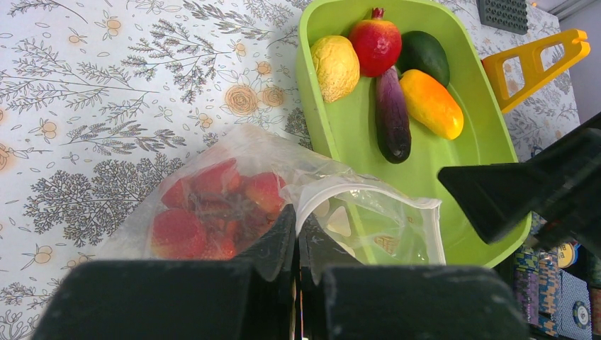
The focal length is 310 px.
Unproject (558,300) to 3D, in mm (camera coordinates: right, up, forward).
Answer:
(370, -184, 435)

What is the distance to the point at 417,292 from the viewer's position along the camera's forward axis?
3.2cm

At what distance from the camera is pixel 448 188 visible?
269mm

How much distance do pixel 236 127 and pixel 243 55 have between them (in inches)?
3.81

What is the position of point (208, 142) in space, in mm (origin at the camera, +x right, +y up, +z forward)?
(-104, 35, 340)

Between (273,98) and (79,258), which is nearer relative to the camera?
(79,258)

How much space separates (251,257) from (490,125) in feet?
1.49

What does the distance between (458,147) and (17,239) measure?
538 millimetres

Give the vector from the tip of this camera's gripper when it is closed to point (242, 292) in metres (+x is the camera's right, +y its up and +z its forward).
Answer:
(-0.005, 0.005, -0.115)

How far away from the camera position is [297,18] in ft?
1.39

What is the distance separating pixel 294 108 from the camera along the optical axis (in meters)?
0.39

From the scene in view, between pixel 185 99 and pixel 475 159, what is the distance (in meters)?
0.41

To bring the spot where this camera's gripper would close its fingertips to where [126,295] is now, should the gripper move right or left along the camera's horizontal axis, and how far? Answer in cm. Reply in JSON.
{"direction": "left", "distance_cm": 1.6}

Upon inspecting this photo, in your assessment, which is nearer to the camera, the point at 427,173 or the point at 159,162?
the point at 159,162

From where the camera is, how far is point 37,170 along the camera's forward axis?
10.84 inches

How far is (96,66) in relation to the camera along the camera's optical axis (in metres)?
0.31

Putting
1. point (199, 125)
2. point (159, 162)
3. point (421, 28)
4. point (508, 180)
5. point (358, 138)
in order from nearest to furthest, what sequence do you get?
1. point (508, 180)
2. point (159, 162)
3. point (199, 125)
4. point (358, 138)
5. point (421, 28)

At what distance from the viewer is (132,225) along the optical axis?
0.944 ft

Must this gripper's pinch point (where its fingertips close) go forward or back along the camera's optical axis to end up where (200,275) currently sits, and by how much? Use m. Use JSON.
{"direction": "back", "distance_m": 0.116}

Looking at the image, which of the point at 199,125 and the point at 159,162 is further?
the point at 199,125

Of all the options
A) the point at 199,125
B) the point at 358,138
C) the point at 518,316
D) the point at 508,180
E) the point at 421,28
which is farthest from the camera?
the point at 421,28

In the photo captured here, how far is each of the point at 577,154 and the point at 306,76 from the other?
23.3 centimetres

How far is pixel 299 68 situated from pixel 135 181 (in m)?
0.21

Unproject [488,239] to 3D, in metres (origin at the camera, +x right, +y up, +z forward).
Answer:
(0.142, -0.050, 0.230)

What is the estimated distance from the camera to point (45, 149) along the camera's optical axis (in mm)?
281

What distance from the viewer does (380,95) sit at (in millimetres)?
414

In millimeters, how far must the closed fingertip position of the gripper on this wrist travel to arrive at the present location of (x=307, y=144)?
243
